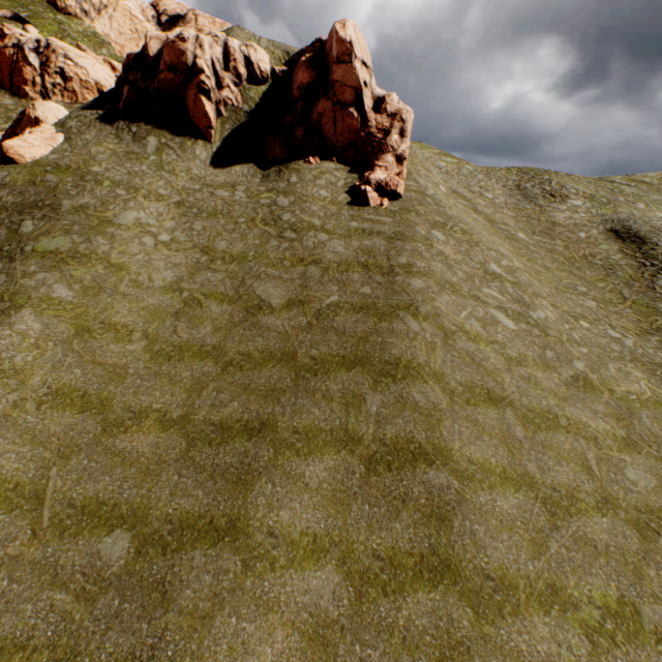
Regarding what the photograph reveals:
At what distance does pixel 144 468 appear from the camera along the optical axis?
1061 centimetres

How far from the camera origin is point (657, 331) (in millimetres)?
20219

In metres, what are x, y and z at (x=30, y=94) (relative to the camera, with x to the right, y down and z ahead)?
(-30.55, -24.03, 33.66)

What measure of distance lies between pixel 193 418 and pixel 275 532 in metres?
4.92

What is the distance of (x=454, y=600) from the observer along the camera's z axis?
28.1 feet

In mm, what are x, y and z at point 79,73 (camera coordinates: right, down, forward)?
(-26252, -26791, 34500)

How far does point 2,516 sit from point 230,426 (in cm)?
645

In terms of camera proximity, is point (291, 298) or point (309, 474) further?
point (291, 298)

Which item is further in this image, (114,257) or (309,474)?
(114,257)

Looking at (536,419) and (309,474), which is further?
(536,419)

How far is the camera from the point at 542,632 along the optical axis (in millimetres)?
8367

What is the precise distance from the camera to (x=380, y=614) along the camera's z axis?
8.30 m

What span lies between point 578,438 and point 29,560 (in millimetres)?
18454

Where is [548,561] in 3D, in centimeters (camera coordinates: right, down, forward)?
(632, 668, 961)

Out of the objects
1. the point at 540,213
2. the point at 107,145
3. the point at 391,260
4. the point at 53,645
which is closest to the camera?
the point at 53,645

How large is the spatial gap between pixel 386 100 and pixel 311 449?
25411 mm

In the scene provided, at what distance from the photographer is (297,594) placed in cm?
845

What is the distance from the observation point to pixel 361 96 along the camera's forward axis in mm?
23219

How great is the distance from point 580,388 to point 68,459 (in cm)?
2074

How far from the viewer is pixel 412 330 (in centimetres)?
1427

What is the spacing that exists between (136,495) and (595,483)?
1541cm

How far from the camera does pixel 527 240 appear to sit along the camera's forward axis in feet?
91.7

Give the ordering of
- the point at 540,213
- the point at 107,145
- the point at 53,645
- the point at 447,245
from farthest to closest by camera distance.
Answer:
the point at 540,213, the point at 107,145, the point at 447,245, the point at 53,645
